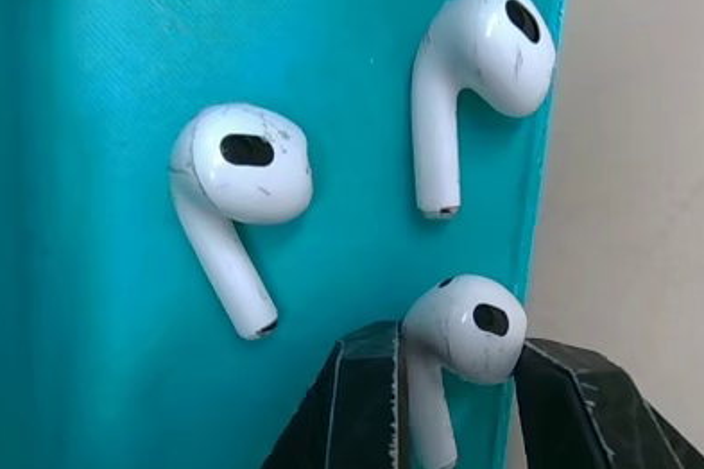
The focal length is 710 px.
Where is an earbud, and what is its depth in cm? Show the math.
Position in the image: (239, 160)
Opposite edges: (211, 284), (259, 110)
Apparent size = sqrt((259 - 211)**2 + (284 - 110)**2) = 180 px
True size ~ 2.3 cm
Distance = focal length * true size / apparent size = 710 * 2.3 / 180 = 9.1 cm
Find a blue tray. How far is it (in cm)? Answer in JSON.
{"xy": [56, 20], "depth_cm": 8.2}
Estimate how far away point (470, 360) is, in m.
0.091
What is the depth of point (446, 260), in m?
0.106
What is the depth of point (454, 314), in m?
0.091
